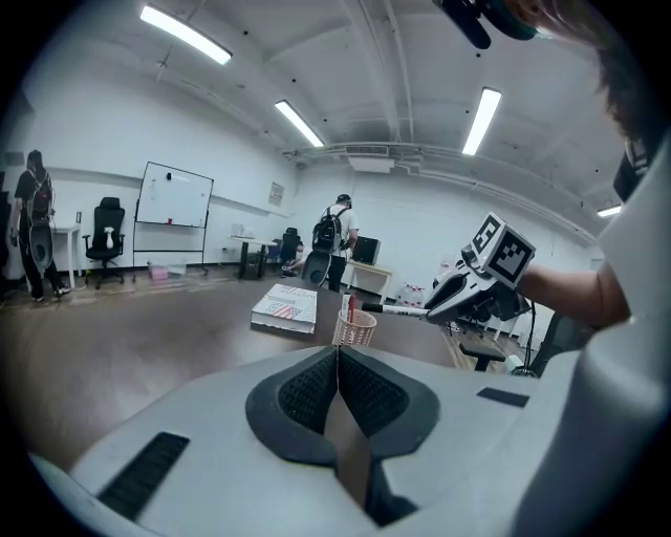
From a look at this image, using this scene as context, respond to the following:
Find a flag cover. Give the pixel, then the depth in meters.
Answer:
[285, 307], 0.441 meters

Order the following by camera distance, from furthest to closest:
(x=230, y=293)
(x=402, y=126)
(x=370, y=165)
(x=370, y=165)
(x=402, y=126)
(x=230, y=293)

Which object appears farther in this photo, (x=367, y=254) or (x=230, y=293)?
(x=367, y=254)

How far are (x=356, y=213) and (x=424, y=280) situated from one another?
219.9 cm

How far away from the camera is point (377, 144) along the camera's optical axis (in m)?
2.45

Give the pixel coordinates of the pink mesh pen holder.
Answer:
(354, 327)

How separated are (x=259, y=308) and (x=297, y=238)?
12.968 ft

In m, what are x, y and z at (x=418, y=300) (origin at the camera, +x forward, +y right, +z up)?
(2.913, 1.615, -0.653)

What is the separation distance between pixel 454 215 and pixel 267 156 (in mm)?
4490

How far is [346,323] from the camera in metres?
0.31

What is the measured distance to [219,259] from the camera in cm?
299.5

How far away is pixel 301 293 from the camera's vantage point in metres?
0.59

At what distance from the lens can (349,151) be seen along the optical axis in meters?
2.84

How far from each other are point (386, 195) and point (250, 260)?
356.9 cm

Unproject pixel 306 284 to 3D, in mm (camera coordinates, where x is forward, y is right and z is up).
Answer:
(856, -168, -94)

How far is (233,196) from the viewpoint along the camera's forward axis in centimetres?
282.2

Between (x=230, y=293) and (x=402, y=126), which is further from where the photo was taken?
(x=402, y=126)

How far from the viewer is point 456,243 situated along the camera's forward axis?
2.90 m

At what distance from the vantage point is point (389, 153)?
2.59 meters
